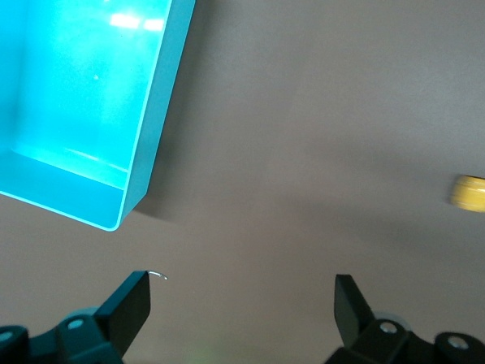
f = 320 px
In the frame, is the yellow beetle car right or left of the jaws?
right
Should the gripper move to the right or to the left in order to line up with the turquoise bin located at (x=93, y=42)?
left
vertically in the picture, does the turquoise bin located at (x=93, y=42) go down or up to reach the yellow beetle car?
down
